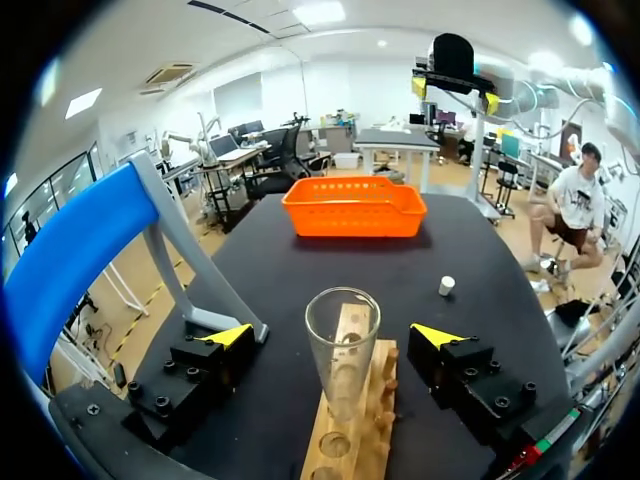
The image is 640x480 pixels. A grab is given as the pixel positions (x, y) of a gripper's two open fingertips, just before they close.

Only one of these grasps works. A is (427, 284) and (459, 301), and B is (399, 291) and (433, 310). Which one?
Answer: A

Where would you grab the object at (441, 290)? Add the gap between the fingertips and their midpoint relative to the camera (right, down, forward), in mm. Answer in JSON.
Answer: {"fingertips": [[433, 285], [456, 295]], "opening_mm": 43, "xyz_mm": [183, 64, 301]}

